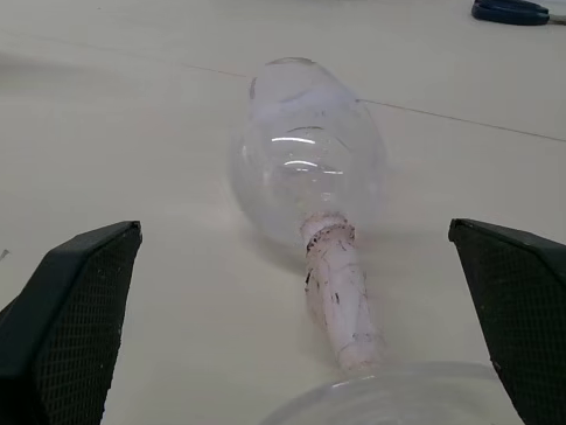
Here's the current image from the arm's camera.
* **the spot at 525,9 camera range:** 513 millimetres
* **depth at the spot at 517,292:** 82 millimetres
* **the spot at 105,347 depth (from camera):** 78 millimetres
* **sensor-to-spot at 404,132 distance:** 309 millimetres
